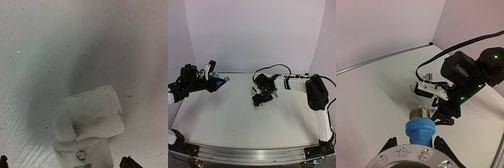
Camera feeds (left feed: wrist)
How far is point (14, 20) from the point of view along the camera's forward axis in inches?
4.51

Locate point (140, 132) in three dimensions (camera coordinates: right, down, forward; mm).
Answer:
(48, 40, 125)

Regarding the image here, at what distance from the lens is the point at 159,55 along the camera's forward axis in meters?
0.12

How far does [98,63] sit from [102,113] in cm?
3.9

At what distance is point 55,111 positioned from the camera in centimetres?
12.2

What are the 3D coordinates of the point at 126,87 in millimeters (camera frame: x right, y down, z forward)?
(33, 3, 122)

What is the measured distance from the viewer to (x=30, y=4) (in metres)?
0.11

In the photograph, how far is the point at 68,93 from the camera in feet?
0.40

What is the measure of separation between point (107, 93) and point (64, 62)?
0.04 metres

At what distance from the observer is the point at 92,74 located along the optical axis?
0.394 ft

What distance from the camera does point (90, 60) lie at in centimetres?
11.9

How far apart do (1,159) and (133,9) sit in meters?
0.18

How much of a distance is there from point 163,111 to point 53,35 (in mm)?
110

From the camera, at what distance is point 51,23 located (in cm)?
11.6

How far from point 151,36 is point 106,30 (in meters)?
0.04

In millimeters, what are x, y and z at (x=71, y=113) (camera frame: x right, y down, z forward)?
(-8, 20, 103)

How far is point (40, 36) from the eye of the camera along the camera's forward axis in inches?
4.59

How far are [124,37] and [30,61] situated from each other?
0.08 meters
